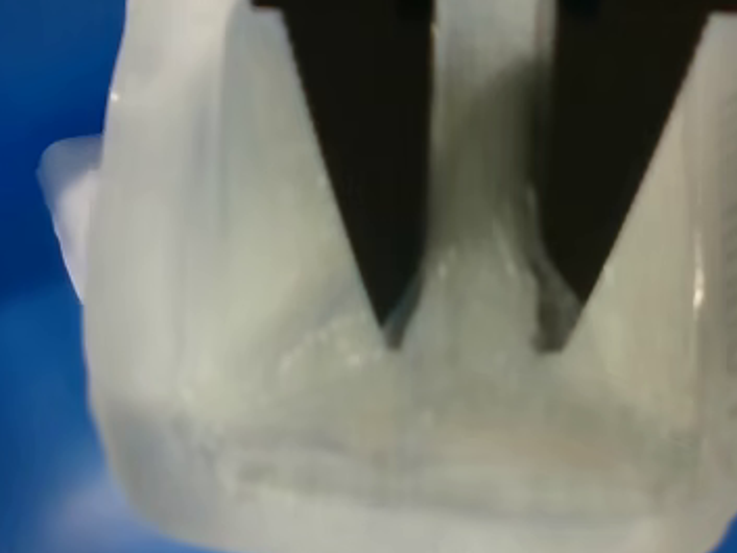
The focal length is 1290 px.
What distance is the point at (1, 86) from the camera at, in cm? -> 28.7 centimetres
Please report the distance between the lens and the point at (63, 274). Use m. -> 0.331 metres
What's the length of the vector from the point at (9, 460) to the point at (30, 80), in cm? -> 8.9 centimetres
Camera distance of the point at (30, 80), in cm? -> 29.1 centimetres
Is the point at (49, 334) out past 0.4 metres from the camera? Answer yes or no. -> no
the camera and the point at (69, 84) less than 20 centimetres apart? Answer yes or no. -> no
